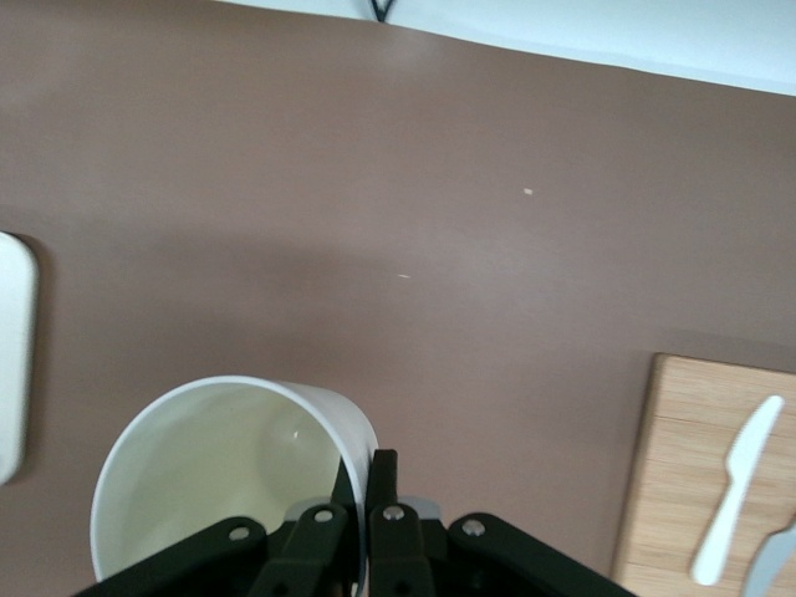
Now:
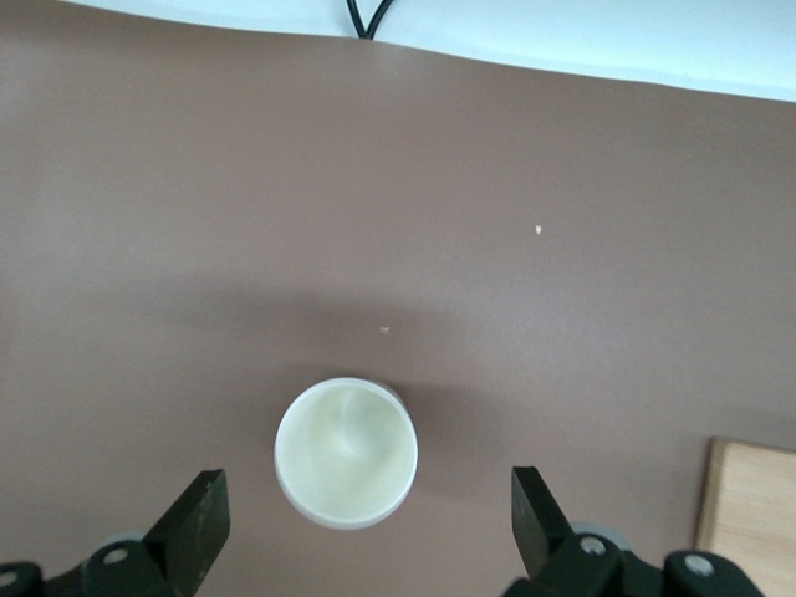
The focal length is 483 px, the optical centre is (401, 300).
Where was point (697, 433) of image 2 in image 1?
[646, 350]
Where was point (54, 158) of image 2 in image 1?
[98, 129]
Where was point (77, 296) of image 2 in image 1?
[132, 254]
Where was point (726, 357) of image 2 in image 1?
[669, 291]
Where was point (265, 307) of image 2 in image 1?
[301, 260]
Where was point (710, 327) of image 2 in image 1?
[658, 268]
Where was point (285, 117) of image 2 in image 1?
[310, 92]
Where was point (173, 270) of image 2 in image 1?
[218, 229]
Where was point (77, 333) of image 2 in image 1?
[135, 286]
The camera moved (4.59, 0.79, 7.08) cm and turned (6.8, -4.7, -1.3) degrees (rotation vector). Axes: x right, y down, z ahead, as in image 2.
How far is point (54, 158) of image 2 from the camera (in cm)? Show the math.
Same point in image 1: (98, 129)
Lens distortion: small
Corrected for the turn = (98, 129) rotated by (-6.8, 4.7, 1.3) degrees = (162, 191)
Parallax in x = 162 - 54 = 108 px
Pixels from centre = 162 - 401 = -239 px
Depth = (focal length * move right - pixels from centre * move ahead) / parallax = (483 * 4.59 - (-239) * 7.08) / 108 = (2216.97 - (-1692.12)) / 108 = 3909.09 / 108 = 36.2 cm
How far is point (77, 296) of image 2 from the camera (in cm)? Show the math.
Same point in image 1: (132, 254)
Lens distortion: small
Corrected for the turn = (132, 254) rotated by (-6.8, 4.7, 1.3) degrees = (183, 307)
Parallax in x = 183 - 77 = 106 px
Pixels from centre = 183 - 401 = -218 px
Depth = (focal length * move right - pixels from centre * move ahead) / parallax = (483 * 4.59 - (-218) * 7.08) / 106 = (2216.97 - (-1543.44)) / 106 = 3760.41 / 106 = 35.5 cm
